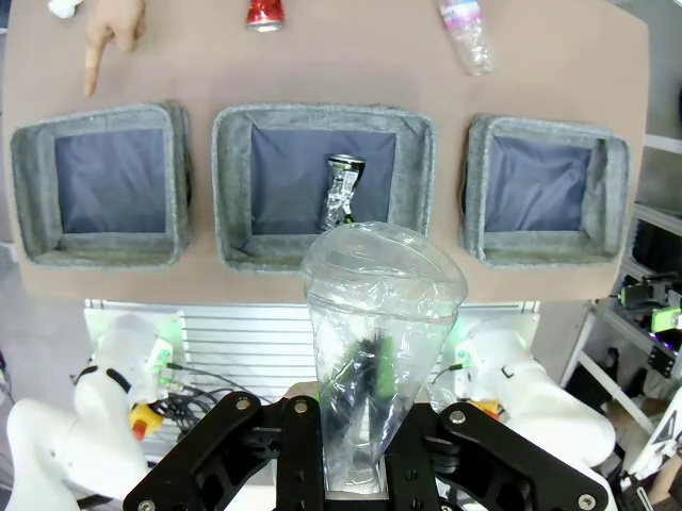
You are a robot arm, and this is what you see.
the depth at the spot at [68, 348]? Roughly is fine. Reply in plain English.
I'd say 1.60 m.
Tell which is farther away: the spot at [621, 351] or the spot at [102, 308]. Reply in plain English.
the spot at [621, 351]
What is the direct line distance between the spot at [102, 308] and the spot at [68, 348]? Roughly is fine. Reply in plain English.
I get 1.28 m.
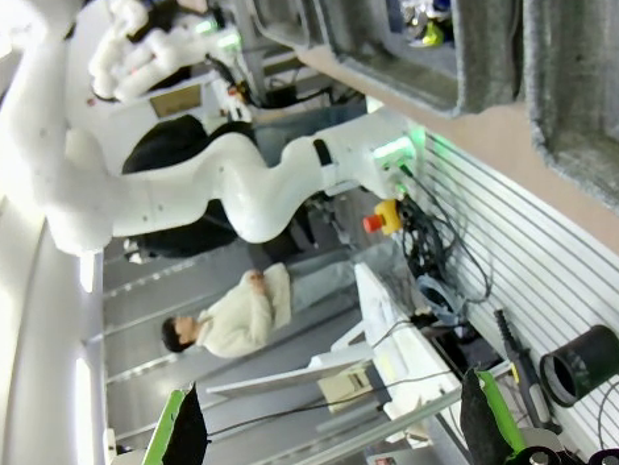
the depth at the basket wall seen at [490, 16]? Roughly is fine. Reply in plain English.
I'd say 0.34 m.
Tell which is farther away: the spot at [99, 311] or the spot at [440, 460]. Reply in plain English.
the spot at [99, 311]
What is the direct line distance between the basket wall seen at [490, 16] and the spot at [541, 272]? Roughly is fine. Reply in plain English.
I get 0.47 m.
